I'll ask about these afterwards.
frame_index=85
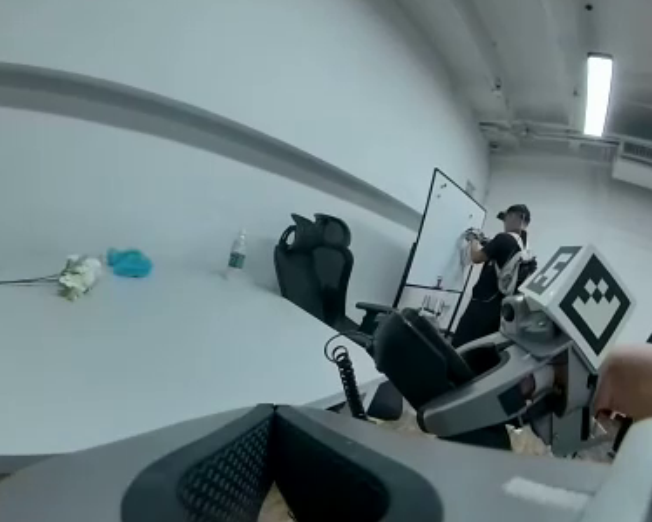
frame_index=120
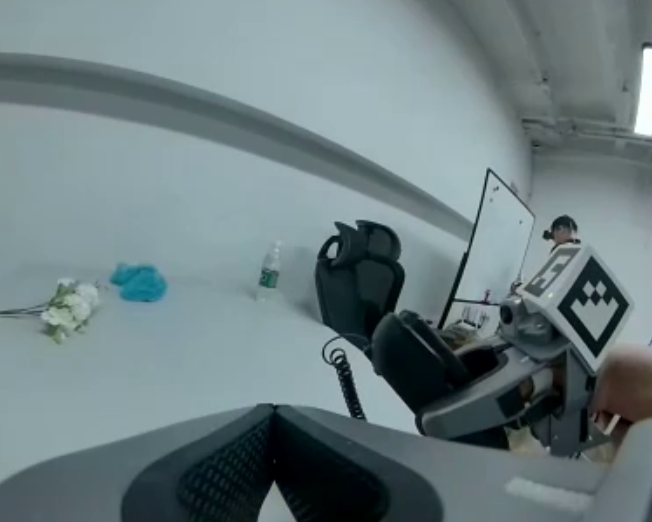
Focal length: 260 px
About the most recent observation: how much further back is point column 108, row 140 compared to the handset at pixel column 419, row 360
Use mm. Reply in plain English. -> It's 541 millimeters farther away.
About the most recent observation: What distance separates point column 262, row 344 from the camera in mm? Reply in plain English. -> Its depth is about 602 millimeters.
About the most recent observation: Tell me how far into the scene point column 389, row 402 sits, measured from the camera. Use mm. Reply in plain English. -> Maybe 519 millimeters.
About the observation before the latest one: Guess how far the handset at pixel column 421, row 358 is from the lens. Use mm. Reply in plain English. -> Its depth is about 196 millimeters.
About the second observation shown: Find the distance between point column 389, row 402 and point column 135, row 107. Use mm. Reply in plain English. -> Straight line: 1260 millimeters.
